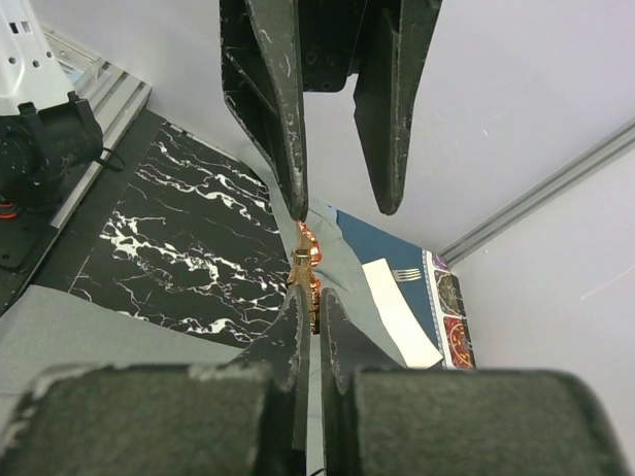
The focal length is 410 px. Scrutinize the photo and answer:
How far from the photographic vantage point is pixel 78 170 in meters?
0.525

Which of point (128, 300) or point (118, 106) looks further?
point (118, 106)

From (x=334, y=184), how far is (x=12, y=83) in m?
0.564

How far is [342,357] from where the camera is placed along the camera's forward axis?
0.270 feet

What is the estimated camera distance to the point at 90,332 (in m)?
0.432

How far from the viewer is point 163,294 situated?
1.662ft

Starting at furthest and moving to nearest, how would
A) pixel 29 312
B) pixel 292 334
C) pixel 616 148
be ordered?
pixel 616 148 → pixel 29 312 → pixel 292 334

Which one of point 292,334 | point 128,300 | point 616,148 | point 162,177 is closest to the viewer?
point 292,334

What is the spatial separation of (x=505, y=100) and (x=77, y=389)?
2.496 feet

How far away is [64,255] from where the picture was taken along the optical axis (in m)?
0.465

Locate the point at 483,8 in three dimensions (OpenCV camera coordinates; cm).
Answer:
(23.8, -32.8, 57.4)

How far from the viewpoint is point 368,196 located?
84.3cm

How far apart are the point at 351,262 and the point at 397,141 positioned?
565 mm

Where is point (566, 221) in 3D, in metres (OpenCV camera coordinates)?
(0.465, -0.032, 0.745)

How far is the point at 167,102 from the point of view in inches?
28.34

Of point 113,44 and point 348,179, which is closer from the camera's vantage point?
point 113,44

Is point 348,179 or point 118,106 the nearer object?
point 118,106

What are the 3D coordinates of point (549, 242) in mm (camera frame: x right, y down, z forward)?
(441, 9, 758)

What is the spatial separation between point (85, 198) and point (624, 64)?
2.643ft

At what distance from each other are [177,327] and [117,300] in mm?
77

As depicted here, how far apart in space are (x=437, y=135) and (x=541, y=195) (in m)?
0.255

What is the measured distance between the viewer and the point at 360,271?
2.353 ft

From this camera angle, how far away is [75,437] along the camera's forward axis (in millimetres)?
31
